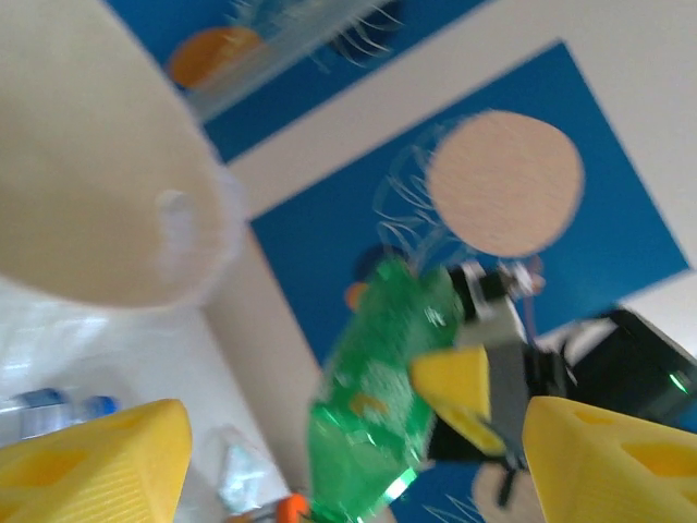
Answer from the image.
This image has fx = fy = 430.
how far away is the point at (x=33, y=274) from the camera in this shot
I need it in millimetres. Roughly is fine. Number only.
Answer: 331
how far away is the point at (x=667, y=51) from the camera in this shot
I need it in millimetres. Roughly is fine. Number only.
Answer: 648
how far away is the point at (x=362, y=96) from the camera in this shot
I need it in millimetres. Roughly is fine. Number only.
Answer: 745
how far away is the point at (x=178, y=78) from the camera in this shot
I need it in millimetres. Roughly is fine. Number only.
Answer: 724
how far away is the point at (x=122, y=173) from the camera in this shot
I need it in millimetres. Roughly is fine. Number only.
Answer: 347
